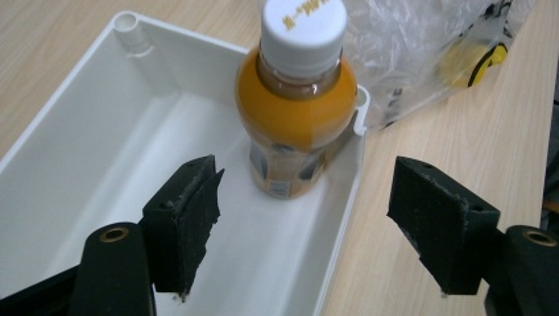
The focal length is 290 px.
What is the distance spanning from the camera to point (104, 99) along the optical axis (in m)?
0.219

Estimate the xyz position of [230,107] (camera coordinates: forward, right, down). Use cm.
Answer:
(27.1, -4.7, -4.8)

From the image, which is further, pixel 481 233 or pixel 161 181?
pixel 161 181

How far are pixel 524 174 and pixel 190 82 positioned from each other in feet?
1.025

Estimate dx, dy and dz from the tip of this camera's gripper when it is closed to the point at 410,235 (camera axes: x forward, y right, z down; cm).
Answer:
(-2.4, 3.1, 1.7)

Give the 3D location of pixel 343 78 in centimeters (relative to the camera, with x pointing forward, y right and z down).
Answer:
(12.4, 2.8, -3.5)

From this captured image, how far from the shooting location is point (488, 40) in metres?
0.253

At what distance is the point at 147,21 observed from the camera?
0.679 feet

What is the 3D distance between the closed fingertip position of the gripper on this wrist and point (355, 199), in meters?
0.146

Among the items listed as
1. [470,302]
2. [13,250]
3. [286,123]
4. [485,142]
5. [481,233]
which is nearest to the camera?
[481,233]

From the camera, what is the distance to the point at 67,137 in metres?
0.200

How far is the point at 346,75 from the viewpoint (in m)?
0.126

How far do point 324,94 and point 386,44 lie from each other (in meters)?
0.125

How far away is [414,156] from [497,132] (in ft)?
0.289

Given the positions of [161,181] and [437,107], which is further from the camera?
[437,107]

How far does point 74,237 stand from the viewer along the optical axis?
229 mm

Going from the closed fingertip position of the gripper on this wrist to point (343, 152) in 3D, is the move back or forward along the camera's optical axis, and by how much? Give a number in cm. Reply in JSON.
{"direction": "forward", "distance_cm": 9.2}

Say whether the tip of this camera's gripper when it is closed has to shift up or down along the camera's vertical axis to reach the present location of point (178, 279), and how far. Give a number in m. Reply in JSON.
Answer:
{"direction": "down", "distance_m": 0.023}

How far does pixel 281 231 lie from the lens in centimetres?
23.5

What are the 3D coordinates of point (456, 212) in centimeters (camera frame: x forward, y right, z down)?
(7.0, 4.3, 1.3)

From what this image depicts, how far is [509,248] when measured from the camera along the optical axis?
0.061 metres

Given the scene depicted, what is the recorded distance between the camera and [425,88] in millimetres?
257

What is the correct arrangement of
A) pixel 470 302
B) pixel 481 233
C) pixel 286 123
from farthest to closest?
pixel 470 302 > pixel 286 123 > pixel 481 233

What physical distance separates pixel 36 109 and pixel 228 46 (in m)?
0.214

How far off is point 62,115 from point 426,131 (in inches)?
11.62

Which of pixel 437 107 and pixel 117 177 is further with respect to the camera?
pixel 437 107
